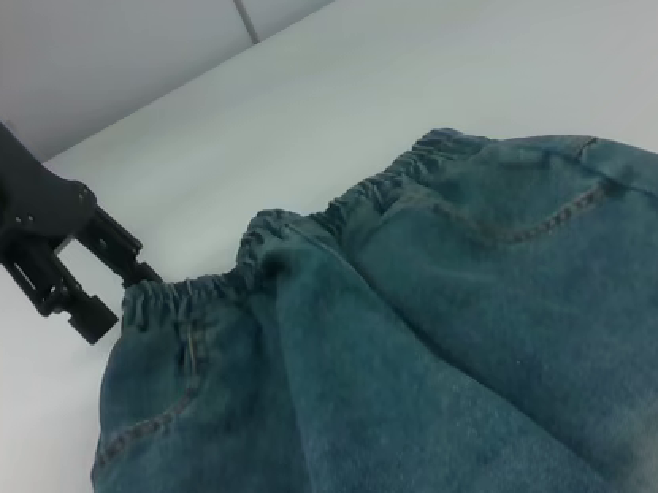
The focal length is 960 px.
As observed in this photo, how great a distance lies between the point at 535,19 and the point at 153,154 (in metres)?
0.30

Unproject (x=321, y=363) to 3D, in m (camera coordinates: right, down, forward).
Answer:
(-0.003, 0.051, 0.416)

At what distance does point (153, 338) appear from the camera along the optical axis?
18.57 inches

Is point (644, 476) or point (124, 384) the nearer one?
point (644, 476)

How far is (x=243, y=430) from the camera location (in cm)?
40.8

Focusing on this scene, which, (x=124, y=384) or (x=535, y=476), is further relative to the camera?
(x=124, y=384)

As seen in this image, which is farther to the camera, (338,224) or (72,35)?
(72,35)

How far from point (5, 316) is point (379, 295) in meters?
0.28

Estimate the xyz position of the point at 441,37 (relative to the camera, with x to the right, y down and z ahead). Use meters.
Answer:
(0.082, -0.152, 0.698)

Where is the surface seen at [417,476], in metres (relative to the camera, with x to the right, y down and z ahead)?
(0.032, 0.083, 0.354)

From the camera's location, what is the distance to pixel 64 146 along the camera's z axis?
32.41 inches

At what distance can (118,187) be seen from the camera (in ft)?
2.32

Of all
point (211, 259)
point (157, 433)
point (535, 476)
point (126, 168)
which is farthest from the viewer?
point (126, 168)

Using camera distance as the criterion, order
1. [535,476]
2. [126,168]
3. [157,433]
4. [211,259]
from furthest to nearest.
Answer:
[126,168]
[211,259]
[157,433]
[535,476]

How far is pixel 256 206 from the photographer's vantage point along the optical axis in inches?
23.57

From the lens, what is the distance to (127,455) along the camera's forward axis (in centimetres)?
41.5

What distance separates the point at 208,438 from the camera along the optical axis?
0.41 meters

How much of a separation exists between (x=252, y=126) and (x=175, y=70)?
0.524ft

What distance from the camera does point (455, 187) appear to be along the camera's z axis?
490 millimetres

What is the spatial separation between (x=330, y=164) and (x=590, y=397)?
11.18 inches

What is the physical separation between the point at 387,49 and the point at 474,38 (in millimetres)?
73

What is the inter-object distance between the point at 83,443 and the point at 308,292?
0.14m

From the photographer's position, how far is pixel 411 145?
587 millimetres
